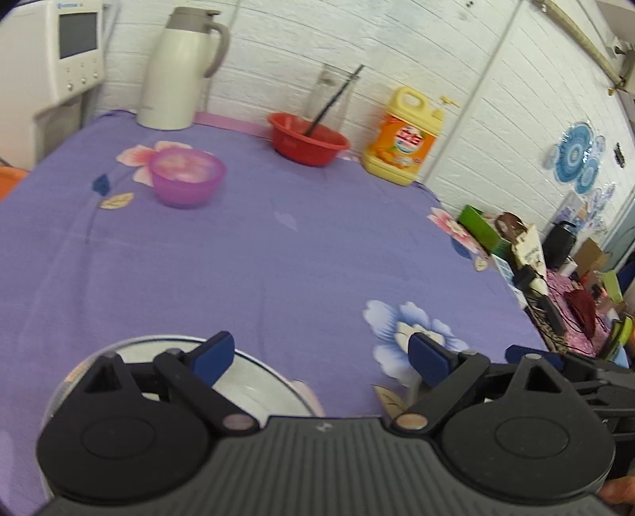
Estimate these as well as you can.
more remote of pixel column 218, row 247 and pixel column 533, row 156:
pixel column 533, row 156
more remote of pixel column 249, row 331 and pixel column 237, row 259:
pixel column 237, row 259
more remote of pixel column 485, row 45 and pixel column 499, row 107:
pixel column 499, row 107
